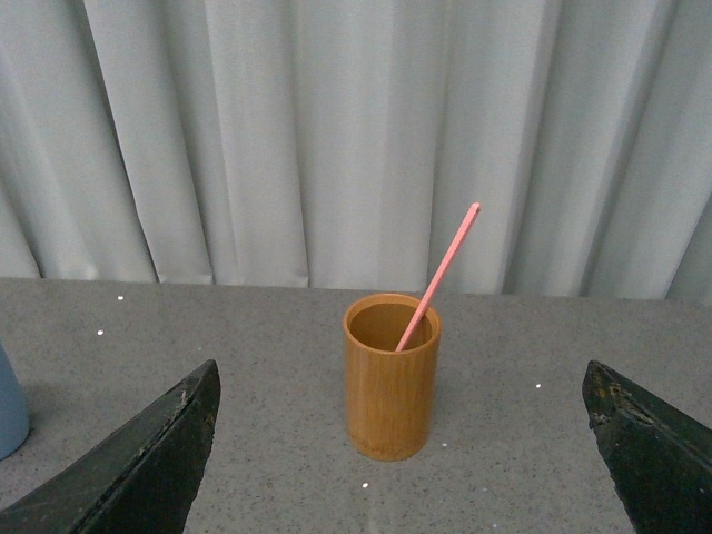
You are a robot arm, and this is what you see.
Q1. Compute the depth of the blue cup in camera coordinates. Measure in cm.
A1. Maybe 39.7 centimeters.

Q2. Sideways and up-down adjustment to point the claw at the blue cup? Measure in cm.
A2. That's 31.9 centimeters to the left and 23.3 centimeters down.

